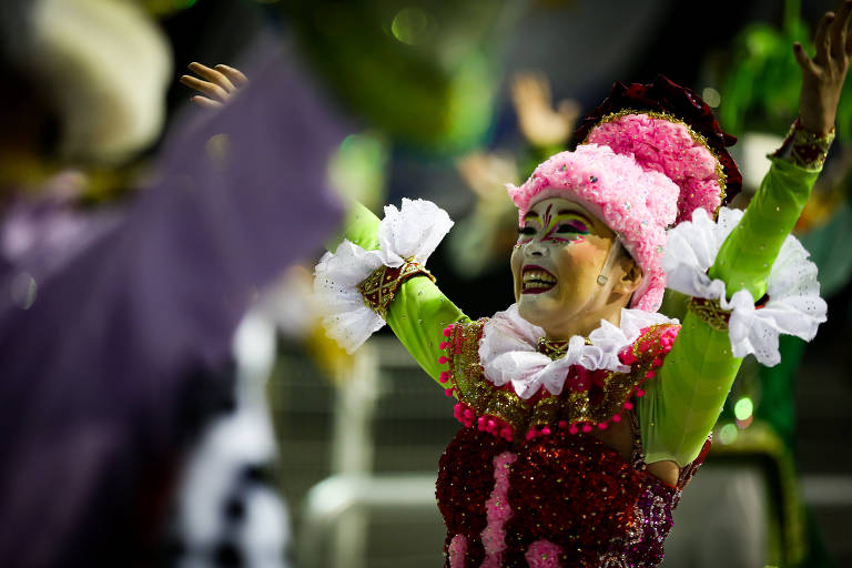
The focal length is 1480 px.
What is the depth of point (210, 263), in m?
1.315
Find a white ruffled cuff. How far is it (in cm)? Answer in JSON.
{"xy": [744, 316], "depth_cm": 182.7}
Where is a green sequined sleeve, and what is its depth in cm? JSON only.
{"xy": [709, 346], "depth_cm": 189.2}
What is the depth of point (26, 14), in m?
1.296
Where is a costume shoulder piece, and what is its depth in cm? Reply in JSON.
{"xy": [550, 373], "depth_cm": 200.6}
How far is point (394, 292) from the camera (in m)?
2.230
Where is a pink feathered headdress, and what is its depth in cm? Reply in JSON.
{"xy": [640, 173], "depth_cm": 208.8}
